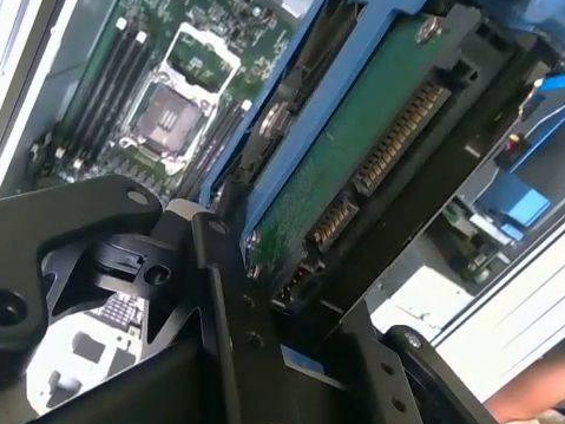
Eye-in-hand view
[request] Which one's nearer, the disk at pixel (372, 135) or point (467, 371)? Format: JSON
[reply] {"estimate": "disk at pixel (372, 135)"}
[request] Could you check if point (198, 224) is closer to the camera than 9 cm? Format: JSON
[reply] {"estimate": false}
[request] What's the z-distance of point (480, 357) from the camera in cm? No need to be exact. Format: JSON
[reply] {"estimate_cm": 46}
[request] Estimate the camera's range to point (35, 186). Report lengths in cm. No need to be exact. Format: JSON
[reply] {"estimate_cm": 51}
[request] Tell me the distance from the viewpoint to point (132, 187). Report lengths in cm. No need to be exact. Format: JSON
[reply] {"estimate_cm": 11}
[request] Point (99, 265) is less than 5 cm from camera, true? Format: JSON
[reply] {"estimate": false}
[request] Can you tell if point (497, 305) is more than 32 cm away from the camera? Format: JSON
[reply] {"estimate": true}
